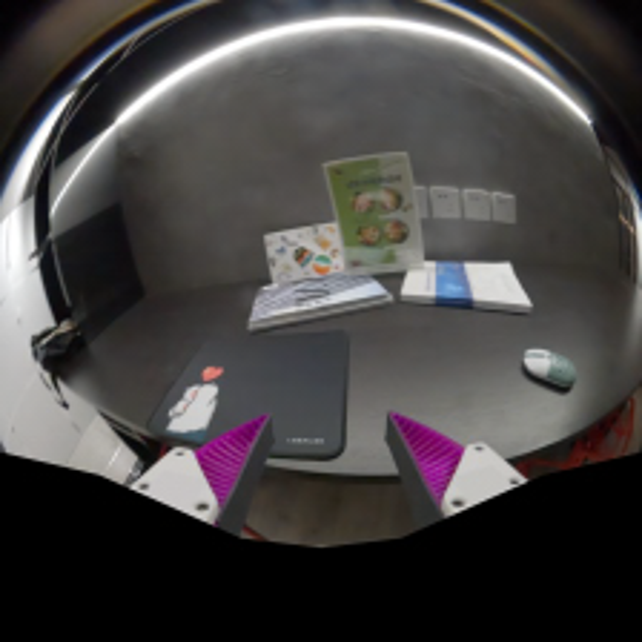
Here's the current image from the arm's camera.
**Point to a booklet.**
column 316, row 296

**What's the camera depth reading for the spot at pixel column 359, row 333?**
43.4 centimetres

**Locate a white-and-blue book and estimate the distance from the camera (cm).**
column 465, row 282, 49.7 centimetres

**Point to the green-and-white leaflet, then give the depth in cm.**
column 368, row 202, 56.2 centimetres

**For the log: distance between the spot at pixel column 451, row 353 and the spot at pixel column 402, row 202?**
39.6 centimetres

